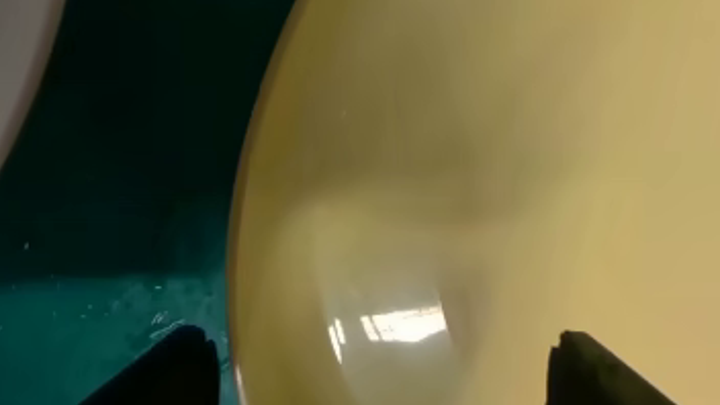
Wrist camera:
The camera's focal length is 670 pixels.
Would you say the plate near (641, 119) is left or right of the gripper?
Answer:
Right.
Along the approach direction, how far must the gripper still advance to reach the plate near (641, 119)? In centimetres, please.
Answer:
3.5 cm.
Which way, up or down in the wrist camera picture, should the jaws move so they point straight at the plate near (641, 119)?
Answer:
Up.
